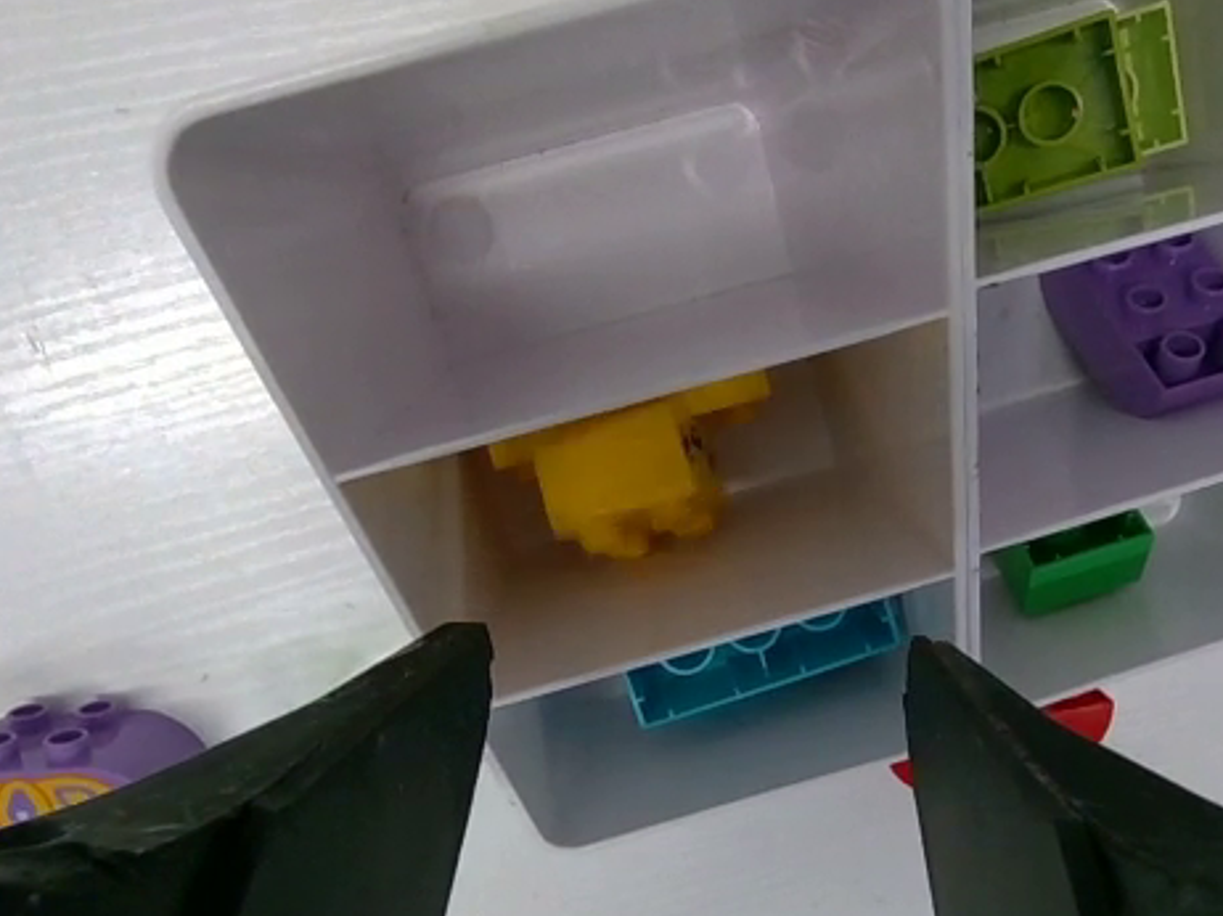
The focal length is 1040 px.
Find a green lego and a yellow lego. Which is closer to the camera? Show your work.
Green lego: at (1070, 567), depth ≈ 24.6 cm
Yellow lego: at (623, 475), depth ≈ 21.7 cm
Compare the depths: 21.7 < 24.6
Answer: yellow lego
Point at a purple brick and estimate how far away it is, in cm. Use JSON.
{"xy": [1160, 324], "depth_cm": 23.3}
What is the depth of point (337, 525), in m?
0.26
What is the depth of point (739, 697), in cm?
24.1
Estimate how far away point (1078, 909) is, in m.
0.07
